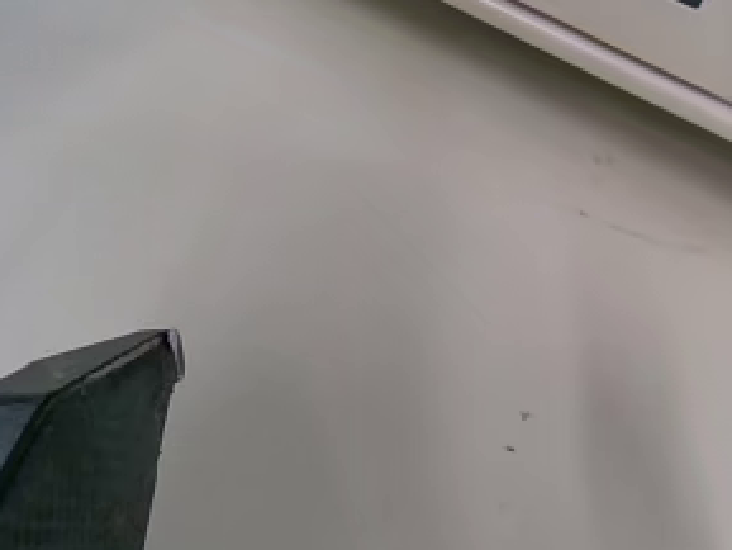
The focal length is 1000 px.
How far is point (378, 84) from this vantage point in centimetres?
29.7

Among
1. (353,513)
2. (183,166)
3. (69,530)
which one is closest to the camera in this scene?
(69,530)

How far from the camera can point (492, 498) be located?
17.9 cm

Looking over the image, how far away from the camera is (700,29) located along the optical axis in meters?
0.221

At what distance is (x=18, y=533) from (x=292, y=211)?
7.08 inches

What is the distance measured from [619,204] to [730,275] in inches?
1.36

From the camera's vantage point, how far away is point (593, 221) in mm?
241

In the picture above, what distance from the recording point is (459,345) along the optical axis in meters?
0.209

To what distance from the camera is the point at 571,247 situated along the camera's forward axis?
235 millimetres

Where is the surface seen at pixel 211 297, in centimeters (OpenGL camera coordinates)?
(-3.3, -0.5, -22.1)

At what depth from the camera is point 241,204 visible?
24.9 cm

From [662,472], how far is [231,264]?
0.347ft

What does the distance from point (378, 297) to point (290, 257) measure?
2.5 centimetres

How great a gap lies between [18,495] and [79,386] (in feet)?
0.044

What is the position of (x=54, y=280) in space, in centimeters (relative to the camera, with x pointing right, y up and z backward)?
(-6.7, -0.1, -22.6)

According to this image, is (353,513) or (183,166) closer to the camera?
(353,513)

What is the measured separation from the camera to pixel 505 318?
8.48 inches

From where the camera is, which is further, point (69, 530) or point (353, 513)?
point (353, 513)

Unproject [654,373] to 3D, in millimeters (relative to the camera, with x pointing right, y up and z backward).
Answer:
(60, -21, -203)

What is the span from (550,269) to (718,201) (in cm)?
5.2

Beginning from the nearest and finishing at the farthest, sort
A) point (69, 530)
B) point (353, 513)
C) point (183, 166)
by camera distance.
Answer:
point (69, 530)
point (353, 513)
point (183, 166)

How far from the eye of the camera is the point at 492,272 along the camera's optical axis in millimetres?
227
